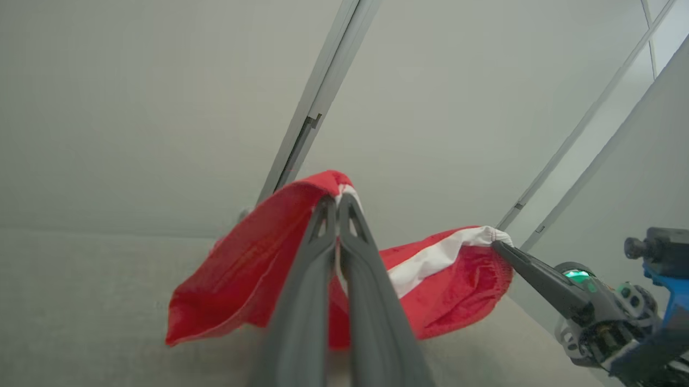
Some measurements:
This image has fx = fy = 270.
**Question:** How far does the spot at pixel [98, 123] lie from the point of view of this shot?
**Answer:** 14.1 in

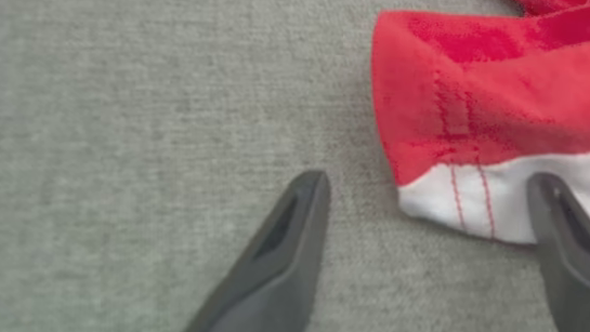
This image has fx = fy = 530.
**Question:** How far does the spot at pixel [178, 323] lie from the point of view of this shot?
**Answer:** 3.5 in

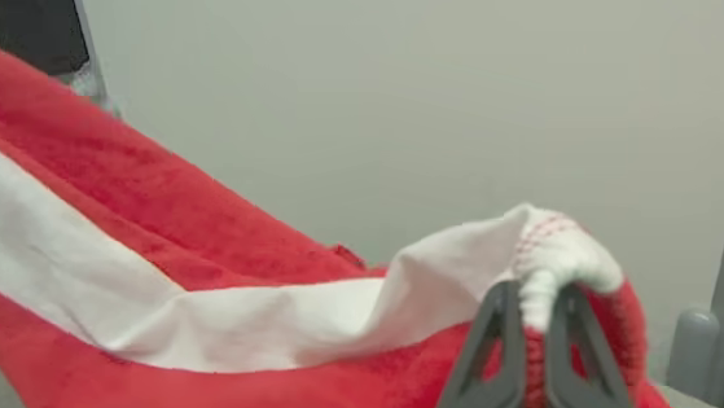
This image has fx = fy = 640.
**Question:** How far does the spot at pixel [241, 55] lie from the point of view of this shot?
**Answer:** 31.7 in

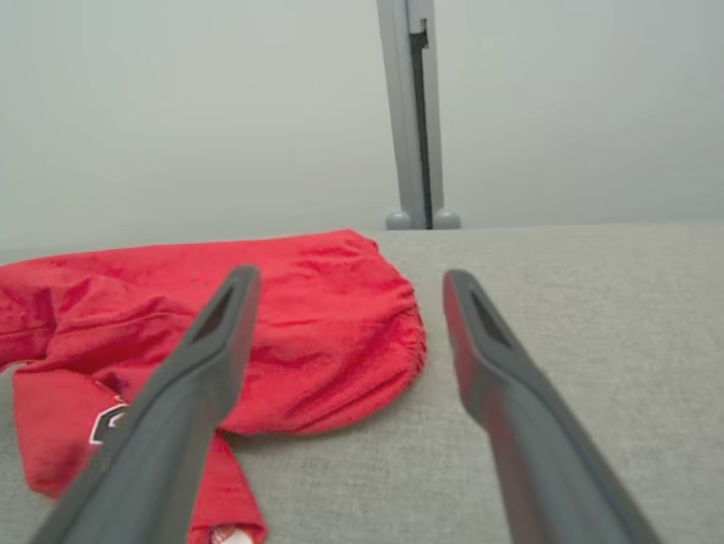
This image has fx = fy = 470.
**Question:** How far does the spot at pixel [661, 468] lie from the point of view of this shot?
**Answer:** 7.4 in

